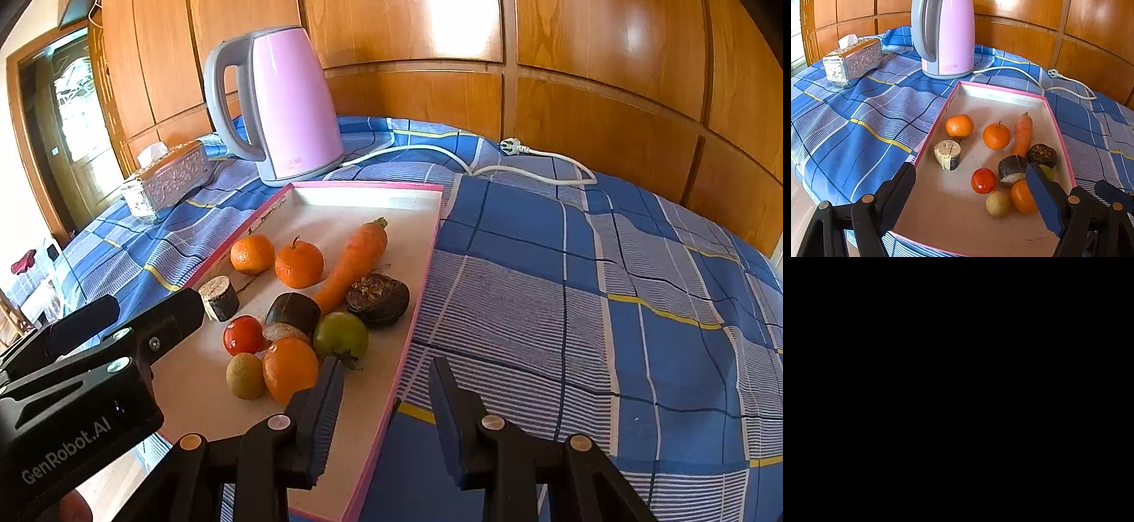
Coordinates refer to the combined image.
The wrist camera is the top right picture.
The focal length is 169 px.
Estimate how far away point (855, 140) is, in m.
0.214
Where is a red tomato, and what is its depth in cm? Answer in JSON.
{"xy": [983, 180], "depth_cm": 17.1}
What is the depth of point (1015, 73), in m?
0.459
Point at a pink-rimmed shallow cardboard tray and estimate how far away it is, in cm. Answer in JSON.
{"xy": [1041, 125], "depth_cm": 29.0}
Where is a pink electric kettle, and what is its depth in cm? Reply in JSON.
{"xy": [950, 31], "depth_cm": 33.5}
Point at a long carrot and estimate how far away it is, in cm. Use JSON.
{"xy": [1023, 133], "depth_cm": 23.6}
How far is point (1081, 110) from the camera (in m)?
0.357
